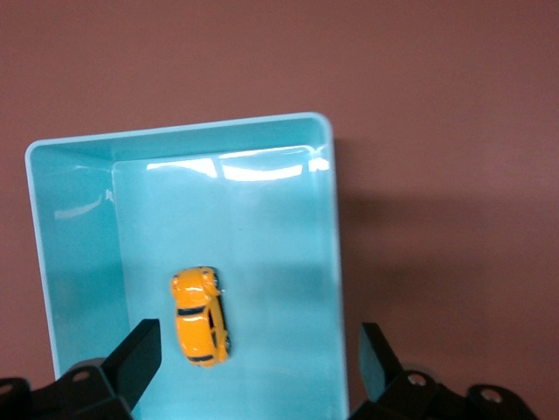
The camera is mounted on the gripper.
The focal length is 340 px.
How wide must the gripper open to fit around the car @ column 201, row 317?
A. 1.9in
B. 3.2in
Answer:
A
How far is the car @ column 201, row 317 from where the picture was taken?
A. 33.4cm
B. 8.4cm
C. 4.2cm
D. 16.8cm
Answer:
A
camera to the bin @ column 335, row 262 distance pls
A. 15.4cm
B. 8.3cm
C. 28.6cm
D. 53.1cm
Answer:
C
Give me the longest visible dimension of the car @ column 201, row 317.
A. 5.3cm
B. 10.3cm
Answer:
B
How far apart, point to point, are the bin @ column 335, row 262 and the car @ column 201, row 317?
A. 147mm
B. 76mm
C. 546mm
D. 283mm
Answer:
A
